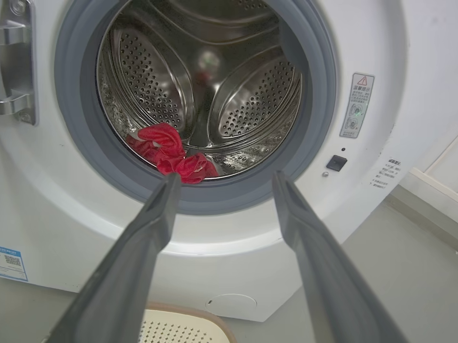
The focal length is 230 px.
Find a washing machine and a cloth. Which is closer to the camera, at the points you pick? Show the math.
Washing machine: pixel (311, 88), depth ≈ 28.6 cm
Cloth: pixel (159, 146), depth ≈ 46.3 cm
Depths: 28.6 < 46.3
Closer to the camera: washing machine
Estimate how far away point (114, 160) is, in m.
0.345
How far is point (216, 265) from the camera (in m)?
0.431
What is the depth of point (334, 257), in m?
0.063
